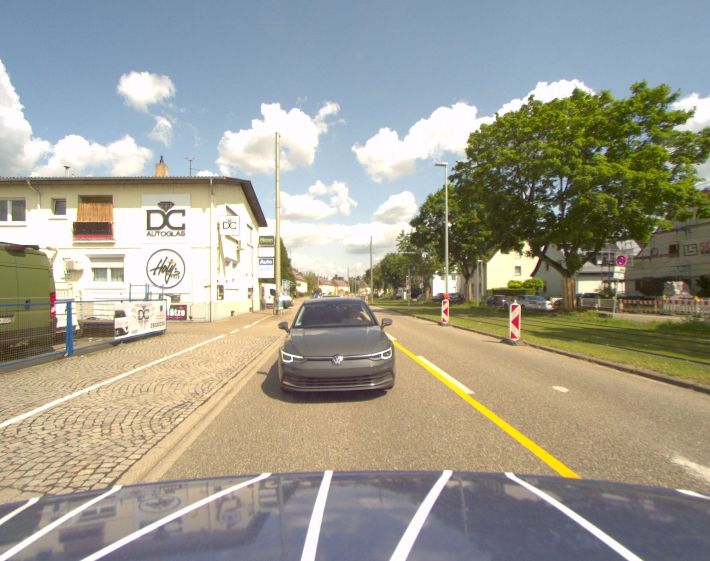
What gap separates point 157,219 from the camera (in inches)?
678

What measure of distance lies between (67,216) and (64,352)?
11667mm

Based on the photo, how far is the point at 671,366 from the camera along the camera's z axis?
27.2 ft

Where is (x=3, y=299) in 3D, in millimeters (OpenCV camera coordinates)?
(-7354, 398, 6785)

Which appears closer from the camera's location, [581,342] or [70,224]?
[581,342]

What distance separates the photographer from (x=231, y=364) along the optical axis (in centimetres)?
789

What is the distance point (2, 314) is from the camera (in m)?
5.87

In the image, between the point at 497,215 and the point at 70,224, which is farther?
the point at 497,215

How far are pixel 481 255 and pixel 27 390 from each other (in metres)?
37.3

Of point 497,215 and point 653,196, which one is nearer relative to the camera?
point 653,196

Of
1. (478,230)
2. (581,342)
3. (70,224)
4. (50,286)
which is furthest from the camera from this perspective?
(478,230)

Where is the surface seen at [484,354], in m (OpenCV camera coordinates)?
(3.32, 1.94, 9.37)

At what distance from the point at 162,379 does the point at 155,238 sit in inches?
521

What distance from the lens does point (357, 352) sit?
5043 mm

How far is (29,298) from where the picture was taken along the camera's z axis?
24.4 ft

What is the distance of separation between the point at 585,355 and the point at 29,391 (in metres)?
11.8

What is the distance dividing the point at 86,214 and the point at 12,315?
12.3 metres

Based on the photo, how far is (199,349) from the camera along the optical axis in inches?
383

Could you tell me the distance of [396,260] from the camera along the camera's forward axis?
73.7m

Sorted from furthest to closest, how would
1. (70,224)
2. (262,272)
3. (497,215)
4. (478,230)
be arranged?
(478,230), (262,272), (497,215), (70,224)

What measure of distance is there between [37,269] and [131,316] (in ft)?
8.83

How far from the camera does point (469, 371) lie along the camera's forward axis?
7228 mm

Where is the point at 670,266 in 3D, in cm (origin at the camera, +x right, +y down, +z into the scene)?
(2681, -108, 3248)
